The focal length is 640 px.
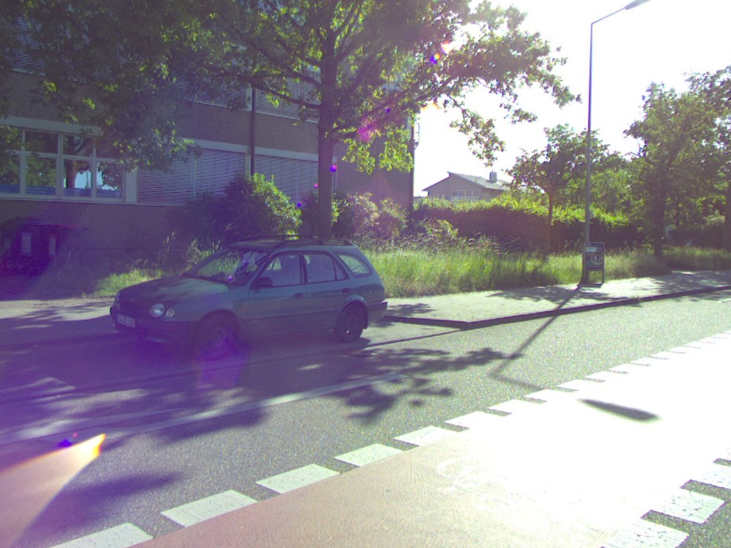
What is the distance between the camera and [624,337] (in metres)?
10.7

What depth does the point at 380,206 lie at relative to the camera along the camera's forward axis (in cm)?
3105

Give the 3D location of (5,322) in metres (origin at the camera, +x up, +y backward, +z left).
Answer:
(-0.68, -8.42, 5.11)

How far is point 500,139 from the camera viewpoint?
63.8 ft

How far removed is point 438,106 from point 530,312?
25.8 feet

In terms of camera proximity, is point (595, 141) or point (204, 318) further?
point (595, 141)

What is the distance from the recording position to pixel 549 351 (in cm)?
914

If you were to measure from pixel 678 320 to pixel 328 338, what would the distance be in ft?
24.1

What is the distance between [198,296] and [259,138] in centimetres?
1858

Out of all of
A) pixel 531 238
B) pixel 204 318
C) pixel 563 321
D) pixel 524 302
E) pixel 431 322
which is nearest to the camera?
pixel 204 318

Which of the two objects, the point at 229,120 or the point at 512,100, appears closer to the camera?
the point at 512,100

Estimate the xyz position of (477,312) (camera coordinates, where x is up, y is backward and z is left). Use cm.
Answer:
(-67, -1240, -202)

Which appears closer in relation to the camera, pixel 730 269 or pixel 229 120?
pixel 229 120

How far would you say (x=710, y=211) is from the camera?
7286 centimetres

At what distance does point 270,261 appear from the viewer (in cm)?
957

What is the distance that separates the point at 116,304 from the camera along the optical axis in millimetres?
7882

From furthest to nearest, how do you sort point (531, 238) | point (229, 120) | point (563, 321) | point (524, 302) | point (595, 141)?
point (531, 238) > point (595, 141) > point (229, 120) > point (524, 302) > point (563, 321)

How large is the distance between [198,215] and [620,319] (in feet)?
39.9

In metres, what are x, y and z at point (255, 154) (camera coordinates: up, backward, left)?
(4.60, -24.93, 4.39)

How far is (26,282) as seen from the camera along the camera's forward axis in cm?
1213

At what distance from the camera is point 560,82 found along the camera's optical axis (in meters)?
17.5

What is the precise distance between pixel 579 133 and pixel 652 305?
9800 millimetres

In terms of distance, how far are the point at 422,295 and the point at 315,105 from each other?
568 centimetres
